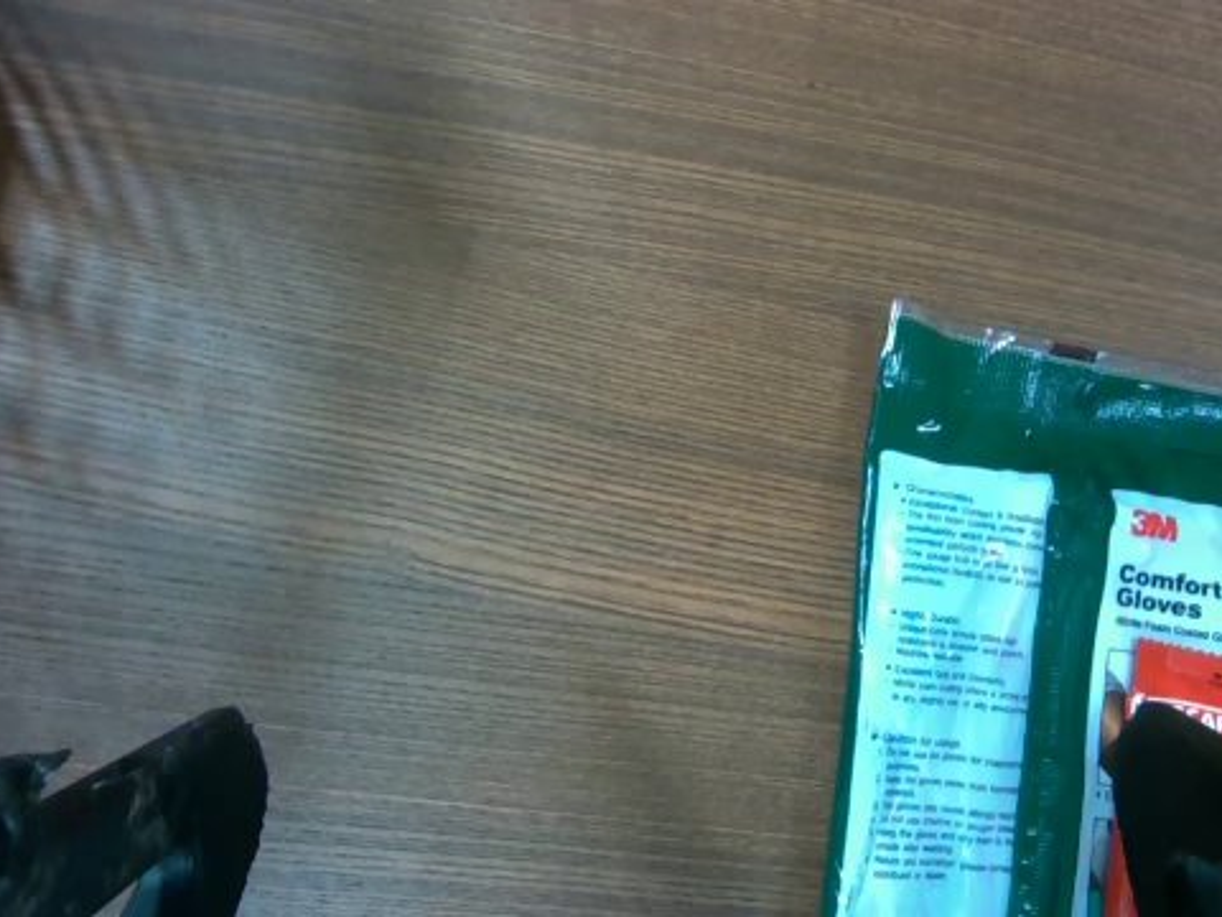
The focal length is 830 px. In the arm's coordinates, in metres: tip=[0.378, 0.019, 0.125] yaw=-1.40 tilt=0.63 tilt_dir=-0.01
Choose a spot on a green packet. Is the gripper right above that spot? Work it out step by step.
Green packet: at (1067, 472)
Spot straight below the gripper: (627, 663)
Gap right in the image: about 0.128 m
Gap up in the image: about 0.055 m
Image right, in the arm's axes = (cos(yaw), sin(yaw)) = (cos(-1.40), sin(-1.40)) = (0.170, -0.985)
Image up, in the arm's axes = (-sin(yaw), cos(yaw)) = (0.985, 0.170)
Move = gap right * image right + gap up * image up = 0.128 * (0.170, -0.985) + 0.055 * (0.985, 0.170) = (0.076, -0.117) m
Target = tip + move = (0.378, 0.019) + (0.076, -0.117) = (0.454, -0.098) m
Length of the move = sqrt(0.076^2 + (-0.117)^2) = 0.140 m
Lined up (within 0.02 m)? 0.140 >= 0.02, so no
